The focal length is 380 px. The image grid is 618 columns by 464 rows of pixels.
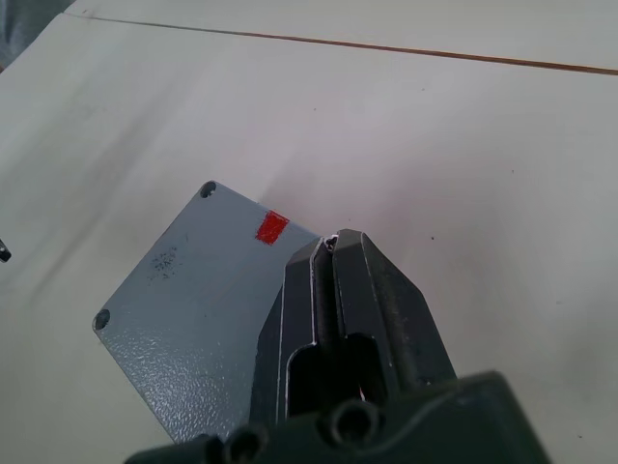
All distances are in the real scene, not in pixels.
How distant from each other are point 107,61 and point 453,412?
42.8cm

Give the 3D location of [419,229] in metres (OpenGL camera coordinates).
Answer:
(0.046, 0.000, -0.160)

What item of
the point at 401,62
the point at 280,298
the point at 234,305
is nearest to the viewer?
the point at 280,298

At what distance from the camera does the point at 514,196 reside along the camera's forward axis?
161mm

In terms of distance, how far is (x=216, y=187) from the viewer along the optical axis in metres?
0.14

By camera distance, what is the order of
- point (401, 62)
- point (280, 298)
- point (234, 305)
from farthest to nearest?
1. point (401, 62)
2. point (234, 305)
3. point (280, 298)

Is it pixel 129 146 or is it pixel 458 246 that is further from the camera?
pixel 129 146

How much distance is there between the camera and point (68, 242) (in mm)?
256

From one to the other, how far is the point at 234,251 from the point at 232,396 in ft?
0.15

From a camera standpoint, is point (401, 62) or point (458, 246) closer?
point (458, 246)

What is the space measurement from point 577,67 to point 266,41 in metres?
0.20

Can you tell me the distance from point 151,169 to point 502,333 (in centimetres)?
23.6

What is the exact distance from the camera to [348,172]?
7.35 inches

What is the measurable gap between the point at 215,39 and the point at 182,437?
29.8 centimetres

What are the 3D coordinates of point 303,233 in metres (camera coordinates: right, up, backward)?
(-0.002, -0.001, -0.125)

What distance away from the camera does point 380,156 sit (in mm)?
188

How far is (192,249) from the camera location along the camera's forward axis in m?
0.13

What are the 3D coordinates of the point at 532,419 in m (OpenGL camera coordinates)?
(0.070, -0.059, -0.117)

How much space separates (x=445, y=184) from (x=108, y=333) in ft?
0.48

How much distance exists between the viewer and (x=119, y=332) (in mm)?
125

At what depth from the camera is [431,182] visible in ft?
0.57

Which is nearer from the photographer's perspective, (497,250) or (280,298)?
(280,298)

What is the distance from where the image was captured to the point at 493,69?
0.675 feet
